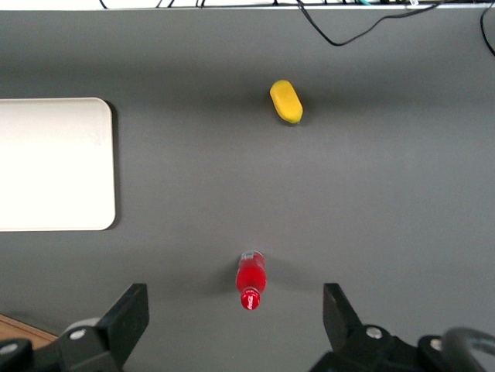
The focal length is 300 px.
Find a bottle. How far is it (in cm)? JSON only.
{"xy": [251, 277], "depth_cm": 48.3}
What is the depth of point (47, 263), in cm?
62.0
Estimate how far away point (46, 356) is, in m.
0.095
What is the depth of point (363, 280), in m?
0.621
